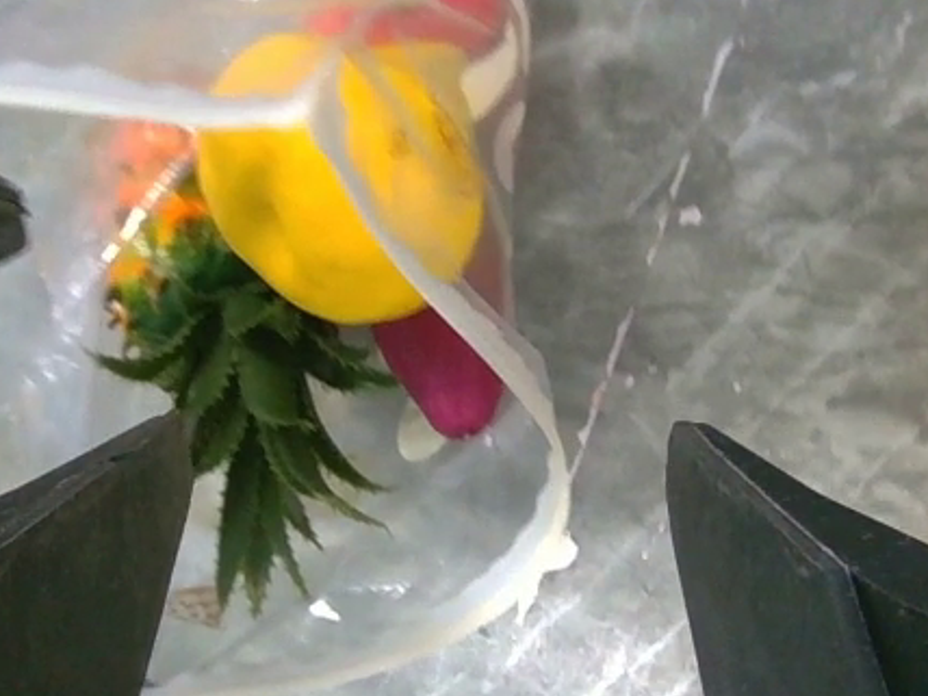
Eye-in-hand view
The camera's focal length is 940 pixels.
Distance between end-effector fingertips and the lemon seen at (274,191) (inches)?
Approximately 3.6 in.

